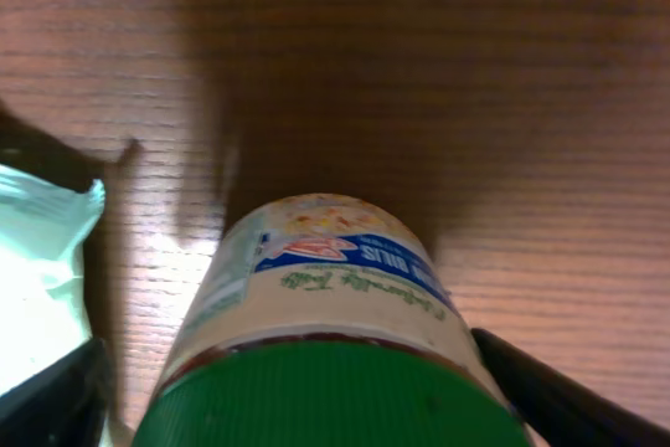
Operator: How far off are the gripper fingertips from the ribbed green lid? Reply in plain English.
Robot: Something like 0.045 meters.
